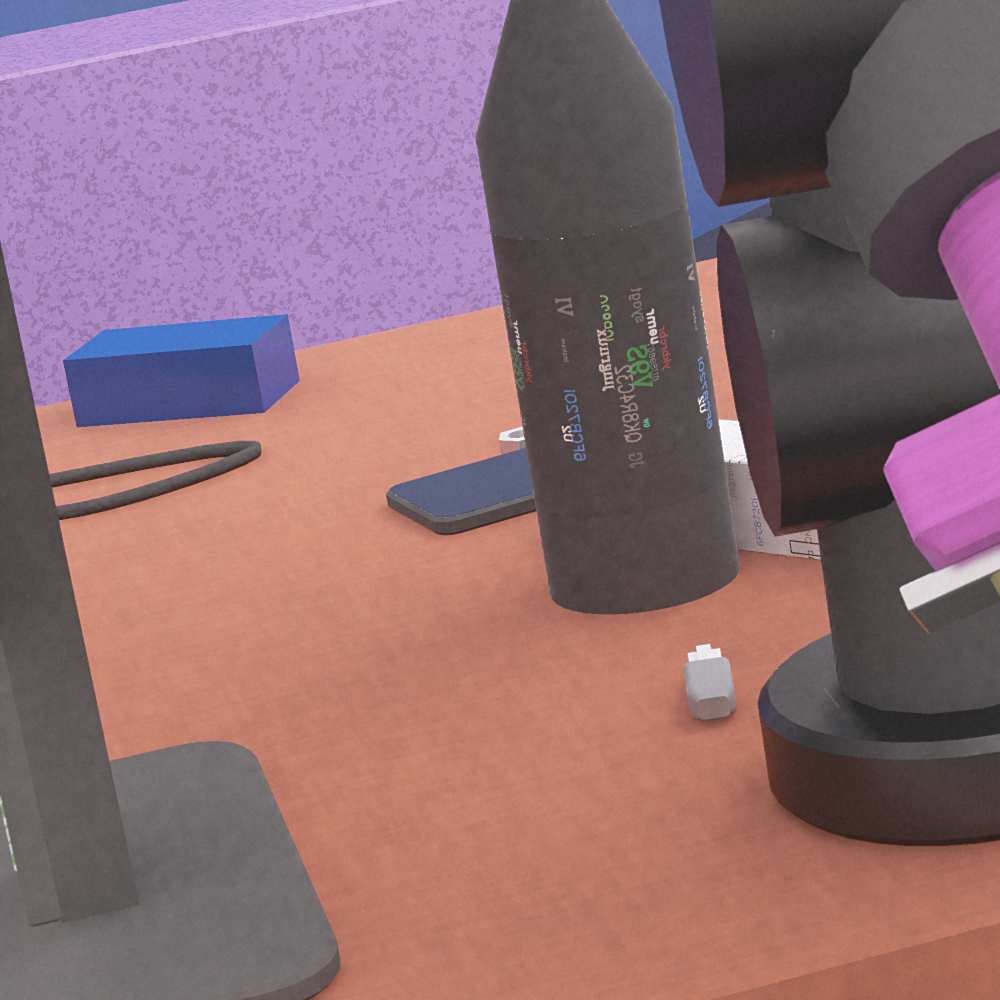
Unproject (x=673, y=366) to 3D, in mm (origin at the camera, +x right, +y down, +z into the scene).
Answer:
(66, -51, 1244)

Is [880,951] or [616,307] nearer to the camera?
[880,951]

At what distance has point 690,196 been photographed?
5.949m

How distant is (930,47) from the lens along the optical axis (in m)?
0.688

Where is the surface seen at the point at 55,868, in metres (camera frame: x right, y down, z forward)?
(-0.140, 0.116, 1.038)

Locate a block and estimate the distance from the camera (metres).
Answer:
(182,371), 1.639 metres

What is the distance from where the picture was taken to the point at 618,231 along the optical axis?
4.009 ft

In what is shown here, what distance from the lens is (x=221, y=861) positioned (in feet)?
3.512

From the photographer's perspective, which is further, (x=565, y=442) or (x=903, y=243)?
(x=565, y=442)

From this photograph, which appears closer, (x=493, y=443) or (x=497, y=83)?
(x=497, y=83)

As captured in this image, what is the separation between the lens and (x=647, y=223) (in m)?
1.226

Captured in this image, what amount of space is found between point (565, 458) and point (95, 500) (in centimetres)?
33.2

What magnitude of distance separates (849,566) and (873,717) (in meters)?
0.048

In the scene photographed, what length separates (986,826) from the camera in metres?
1.008

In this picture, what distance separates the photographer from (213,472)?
1535mm

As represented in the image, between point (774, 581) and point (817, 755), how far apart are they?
0.254 m

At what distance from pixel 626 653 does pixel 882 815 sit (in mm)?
223

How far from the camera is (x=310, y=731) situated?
47.23 inches
